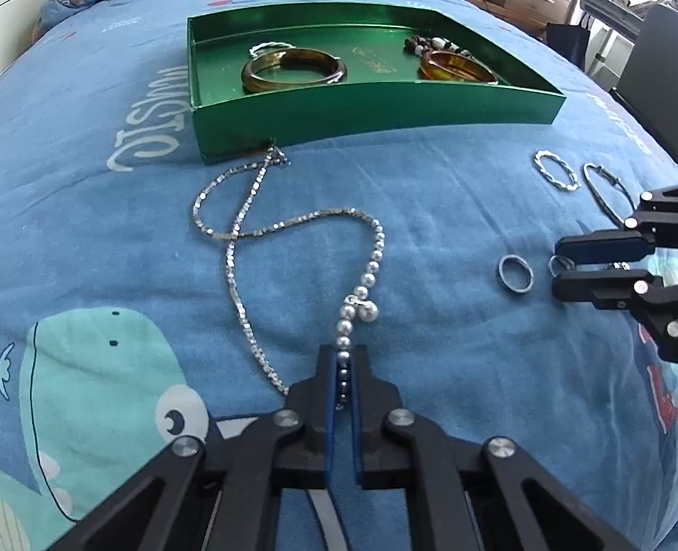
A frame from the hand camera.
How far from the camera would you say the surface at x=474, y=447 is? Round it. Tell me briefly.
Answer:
The depth of the surface at x=474, y=447 is 3 in.
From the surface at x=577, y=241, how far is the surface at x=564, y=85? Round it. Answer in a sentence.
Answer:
The surface at x=577, y=241 and the surface at x=564, y=85 are 15 in apart.
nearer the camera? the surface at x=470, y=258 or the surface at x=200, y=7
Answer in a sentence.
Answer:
Checking the surface at x=470, y=258 against the surface at x=200, y=7, the one with less depth is the surface at x=470, y=258.
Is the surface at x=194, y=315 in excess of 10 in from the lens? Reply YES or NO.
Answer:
NO
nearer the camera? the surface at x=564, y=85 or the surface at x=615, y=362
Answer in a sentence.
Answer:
The nearer to the camera, of the surface at x=564, y=85 and the surface at x=615, y=362, is the surface at x=615, y=362.
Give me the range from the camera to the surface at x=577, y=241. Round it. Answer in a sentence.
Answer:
The surface at x=577, y=241 has a depth from the camera of 6 in.
